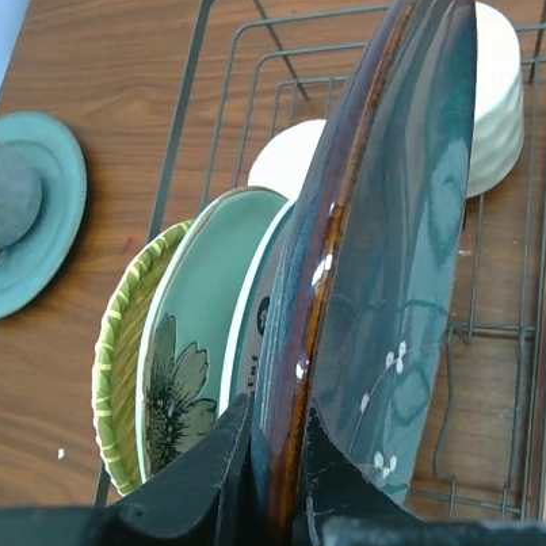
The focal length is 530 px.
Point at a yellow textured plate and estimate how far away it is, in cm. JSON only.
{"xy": [118, 362], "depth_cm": 23.5}
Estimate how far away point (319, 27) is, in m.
0.46
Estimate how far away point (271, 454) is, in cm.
8.7
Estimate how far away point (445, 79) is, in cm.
16.2
